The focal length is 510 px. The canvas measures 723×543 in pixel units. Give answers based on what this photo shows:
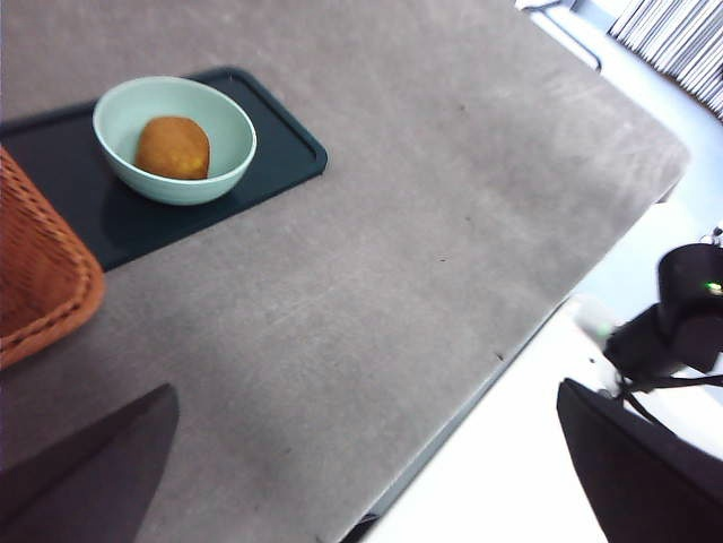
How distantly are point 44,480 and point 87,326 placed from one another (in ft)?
1.024

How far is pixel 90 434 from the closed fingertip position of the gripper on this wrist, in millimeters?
59

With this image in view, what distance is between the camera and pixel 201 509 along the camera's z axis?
31.8cm

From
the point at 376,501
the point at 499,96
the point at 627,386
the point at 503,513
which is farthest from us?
the point at 499,96

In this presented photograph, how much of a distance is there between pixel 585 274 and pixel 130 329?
45.8 centimetres

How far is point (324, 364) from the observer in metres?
0.401

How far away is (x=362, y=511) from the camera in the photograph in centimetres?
35.0

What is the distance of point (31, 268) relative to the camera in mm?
338

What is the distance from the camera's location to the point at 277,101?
551mm

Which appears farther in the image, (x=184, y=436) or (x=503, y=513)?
(x=503, y=513)

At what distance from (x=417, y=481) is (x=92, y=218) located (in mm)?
320

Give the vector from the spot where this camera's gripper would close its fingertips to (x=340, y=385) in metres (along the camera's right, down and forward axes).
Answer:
(-0.024, 0.058, 0.272)

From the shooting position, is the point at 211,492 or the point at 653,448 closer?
the point at 653,448

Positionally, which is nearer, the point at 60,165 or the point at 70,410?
the point at 70,410

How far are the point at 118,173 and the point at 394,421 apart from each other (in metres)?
0.283

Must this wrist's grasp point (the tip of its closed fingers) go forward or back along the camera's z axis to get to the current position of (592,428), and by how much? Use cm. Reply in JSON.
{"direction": "back", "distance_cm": 1.9}

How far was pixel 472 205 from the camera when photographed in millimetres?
573

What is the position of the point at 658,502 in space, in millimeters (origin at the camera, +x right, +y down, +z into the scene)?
(48, 38, 86)

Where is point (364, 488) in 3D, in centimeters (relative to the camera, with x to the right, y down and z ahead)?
(-0.4, 15.1, 35.9)

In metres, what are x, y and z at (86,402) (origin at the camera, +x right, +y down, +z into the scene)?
(-0.181, 0.083, 0.330)

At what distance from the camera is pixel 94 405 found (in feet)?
1.086

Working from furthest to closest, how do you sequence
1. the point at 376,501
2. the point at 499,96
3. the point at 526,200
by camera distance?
the point at 499,96
the point at 526,200
the point at 376,501

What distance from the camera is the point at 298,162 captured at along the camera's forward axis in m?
0.515

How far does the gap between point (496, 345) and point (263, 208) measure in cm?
24.8

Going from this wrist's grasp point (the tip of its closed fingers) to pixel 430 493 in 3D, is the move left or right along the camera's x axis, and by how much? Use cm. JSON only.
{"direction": "right", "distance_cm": 4.3}

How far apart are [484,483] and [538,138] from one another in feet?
1.581

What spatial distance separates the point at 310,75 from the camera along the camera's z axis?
0.610 metres
